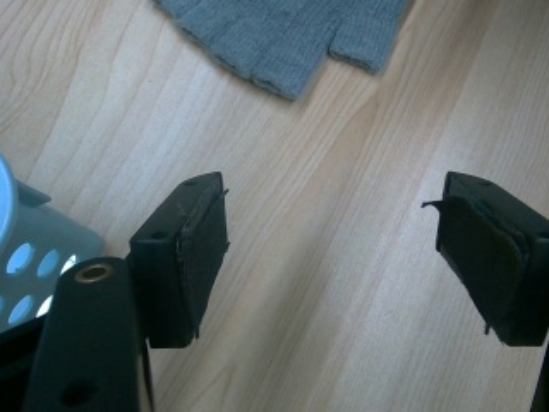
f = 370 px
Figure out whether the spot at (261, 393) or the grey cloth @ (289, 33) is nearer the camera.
the spot at (261, 393)

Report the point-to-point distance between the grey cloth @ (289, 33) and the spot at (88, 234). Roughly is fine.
5 inches

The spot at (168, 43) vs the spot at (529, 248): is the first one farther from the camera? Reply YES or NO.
YES

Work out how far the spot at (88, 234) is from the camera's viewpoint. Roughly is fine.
6 inches

